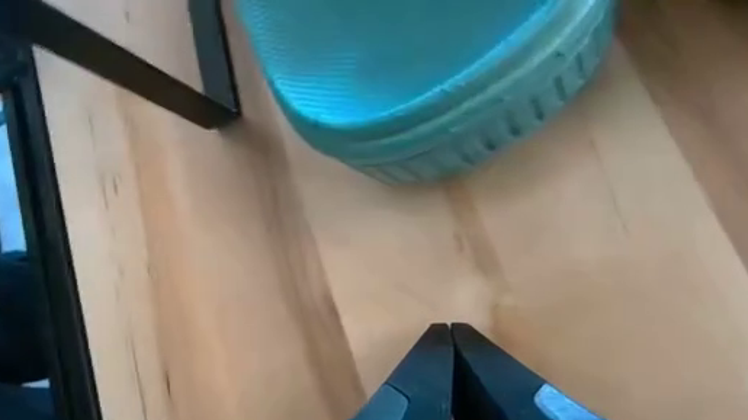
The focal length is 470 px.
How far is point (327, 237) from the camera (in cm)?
12.6
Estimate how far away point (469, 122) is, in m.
0.088
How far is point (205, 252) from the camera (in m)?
0.142
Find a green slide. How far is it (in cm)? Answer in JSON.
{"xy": [432, 73], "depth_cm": 8.6}
